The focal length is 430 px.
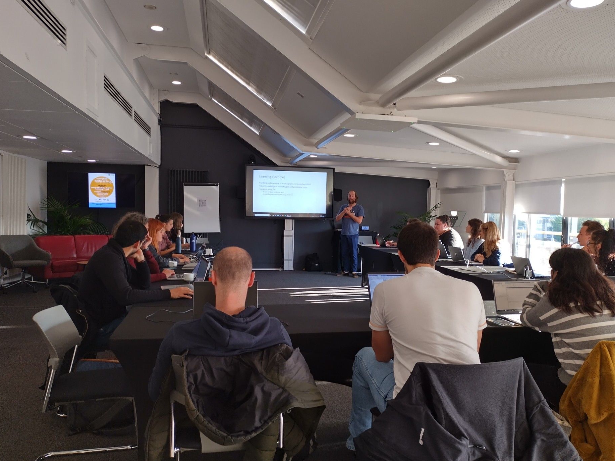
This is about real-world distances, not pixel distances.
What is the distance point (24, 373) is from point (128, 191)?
5.92 m

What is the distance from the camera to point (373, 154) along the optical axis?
26.0 feet

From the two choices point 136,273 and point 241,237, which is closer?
point 136,273

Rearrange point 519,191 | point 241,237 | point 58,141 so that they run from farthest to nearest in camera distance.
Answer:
point 241,237, point 519,191, point 58,141

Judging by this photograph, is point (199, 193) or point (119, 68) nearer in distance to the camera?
point (119, 68)

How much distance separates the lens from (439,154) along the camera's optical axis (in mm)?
8356

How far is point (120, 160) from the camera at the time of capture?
329 inches

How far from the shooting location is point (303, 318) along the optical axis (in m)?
2.62

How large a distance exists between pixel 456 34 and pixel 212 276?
226cm

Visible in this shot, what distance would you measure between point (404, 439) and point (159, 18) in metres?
5.80

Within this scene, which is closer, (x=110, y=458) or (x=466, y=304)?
(x=466, y=304)

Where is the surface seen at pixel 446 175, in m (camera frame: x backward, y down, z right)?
(-10.63, -1.35, 3.43)

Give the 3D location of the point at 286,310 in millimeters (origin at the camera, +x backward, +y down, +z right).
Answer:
(-2780, 513, -133)

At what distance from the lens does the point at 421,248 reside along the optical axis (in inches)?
79.4

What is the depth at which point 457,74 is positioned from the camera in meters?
3.67

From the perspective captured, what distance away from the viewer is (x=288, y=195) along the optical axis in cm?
964

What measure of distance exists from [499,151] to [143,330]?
7083 millimetres

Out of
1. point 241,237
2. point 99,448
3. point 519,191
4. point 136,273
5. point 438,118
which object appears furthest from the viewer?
point 241,237

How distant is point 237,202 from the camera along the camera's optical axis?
9.94 meters

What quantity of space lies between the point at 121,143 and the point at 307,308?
169 inches

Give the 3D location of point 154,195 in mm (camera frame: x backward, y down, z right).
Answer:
(-9263, -750, -3236)

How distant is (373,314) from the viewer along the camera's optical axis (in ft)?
6.53

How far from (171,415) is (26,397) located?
7.19ft
